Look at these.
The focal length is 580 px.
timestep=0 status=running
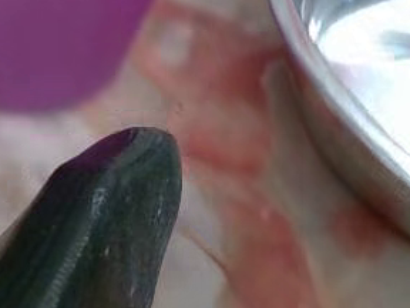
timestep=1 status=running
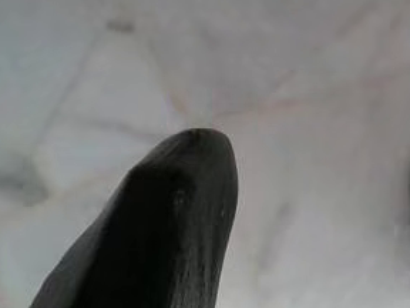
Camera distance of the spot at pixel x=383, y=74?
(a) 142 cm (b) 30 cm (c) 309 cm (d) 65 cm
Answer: d
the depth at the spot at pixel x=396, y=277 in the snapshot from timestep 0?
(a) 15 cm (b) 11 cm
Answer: a
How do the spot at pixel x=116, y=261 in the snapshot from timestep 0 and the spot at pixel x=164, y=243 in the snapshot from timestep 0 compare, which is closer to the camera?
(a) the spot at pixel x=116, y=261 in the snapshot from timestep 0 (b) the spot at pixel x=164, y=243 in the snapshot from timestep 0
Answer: a
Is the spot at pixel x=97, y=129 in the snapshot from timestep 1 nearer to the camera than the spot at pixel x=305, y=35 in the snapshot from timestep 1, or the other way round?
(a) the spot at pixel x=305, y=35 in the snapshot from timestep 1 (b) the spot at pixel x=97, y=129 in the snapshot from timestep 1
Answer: a
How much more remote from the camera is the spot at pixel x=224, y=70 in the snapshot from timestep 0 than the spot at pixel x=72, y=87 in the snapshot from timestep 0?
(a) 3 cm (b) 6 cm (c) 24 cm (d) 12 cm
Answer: a
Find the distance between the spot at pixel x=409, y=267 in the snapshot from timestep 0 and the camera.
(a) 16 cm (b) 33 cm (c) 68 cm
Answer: a
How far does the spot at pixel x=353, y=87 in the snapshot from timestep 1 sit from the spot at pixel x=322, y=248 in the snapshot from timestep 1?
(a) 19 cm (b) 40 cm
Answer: a
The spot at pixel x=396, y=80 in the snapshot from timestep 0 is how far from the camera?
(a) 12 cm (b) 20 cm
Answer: b
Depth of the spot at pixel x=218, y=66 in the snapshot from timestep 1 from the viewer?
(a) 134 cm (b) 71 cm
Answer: b
